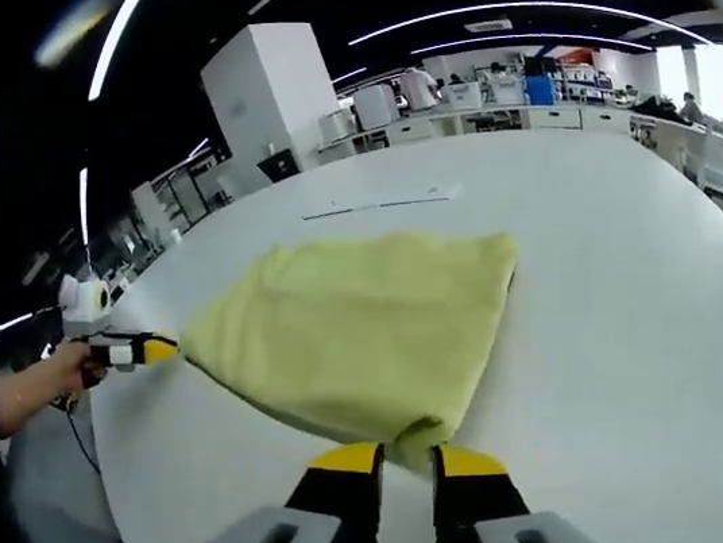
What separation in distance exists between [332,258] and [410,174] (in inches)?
12.58

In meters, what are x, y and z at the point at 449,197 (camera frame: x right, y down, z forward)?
(0.123, -0.109, 0.385)

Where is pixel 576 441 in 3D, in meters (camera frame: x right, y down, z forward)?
(0.102, 0.079, 0.088)

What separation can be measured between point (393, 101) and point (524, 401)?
8.387 feet

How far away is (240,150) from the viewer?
2728mm

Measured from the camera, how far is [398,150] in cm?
86.9

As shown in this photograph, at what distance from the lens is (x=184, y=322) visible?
1.280ft

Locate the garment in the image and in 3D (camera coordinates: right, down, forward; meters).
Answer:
[363,330], at (0.001, 0.044, 0.210)

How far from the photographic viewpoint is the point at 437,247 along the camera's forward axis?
273 millimetres

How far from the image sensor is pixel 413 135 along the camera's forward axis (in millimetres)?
2066

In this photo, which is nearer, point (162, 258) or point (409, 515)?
point (409, 515)

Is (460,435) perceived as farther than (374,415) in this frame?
No

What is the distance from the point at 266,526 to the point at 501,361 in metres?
0.150

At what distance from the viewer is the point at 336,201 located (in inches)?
22.40

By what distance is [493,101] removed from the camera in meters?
1.761

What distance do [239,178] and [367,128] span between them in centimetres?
163.2

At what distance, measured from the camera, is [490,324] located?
0.539ft

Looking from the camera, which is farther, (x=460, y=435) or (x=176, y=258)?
(x=176, y=258)
